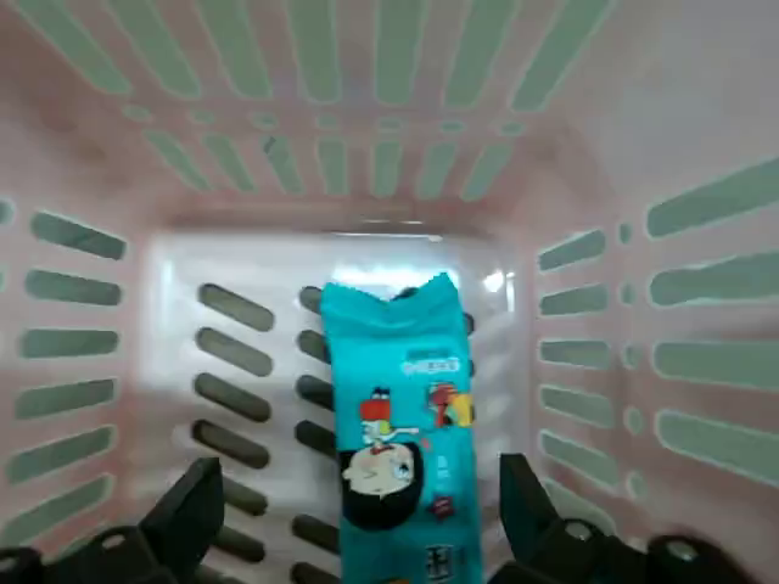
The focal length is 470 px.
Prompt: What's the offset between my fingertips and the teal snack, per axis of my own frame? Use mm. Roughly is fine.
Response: right 15 mm; up 15 mm; forward 2 mm

